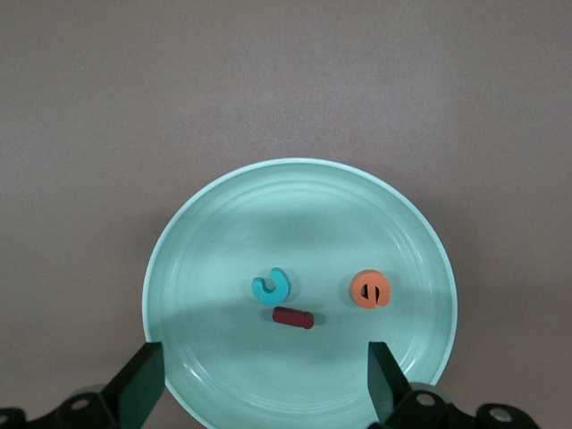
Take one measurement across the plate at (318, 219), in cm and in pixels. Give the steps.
True span ≈ 19.4 cm
Edges: (143, 293), (455, 293)
Apparent span = 455 − 143 = 312 px
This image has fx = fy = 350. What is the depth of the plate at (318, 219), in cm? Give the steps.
Distance from the camera = focal length × true span ÷ apparent span = 350 × 19.4 ÷ 312 = 21.8 cm
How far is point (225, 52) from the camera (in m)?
0.223
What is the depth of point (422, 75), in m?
0.221
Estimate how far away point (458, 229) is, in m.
0.233
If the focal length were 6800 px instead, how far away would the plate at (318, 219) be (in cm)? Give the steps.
Distance from the camera = focal length × true span ÷ apparent span = 6800 × 19.4 ÷ 312 = 422.8 cm
